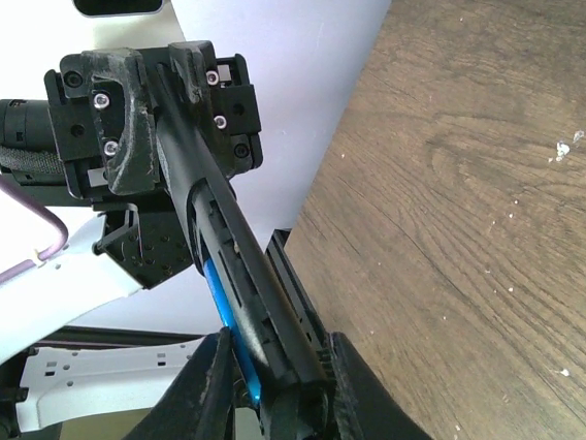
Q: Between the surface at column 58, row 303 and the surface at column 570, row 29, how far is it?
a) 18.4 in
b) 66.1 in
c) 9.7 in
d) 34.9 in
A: a
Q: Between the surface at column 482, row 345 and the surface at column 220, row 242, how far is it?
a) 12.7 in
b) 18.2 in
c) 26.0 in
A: a
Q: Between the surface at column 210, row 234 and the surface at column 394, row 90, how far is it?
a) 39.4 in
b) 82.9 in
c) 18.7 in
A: c
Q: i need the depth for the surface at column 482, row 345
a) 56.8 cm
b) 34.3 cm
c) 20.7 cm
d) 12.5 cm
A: b
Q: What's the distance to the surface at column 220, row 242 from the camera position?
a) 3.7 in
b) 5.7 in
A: a
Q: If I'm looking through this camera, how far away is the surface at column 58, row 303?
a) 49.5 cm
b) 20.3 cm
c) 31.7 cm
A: c
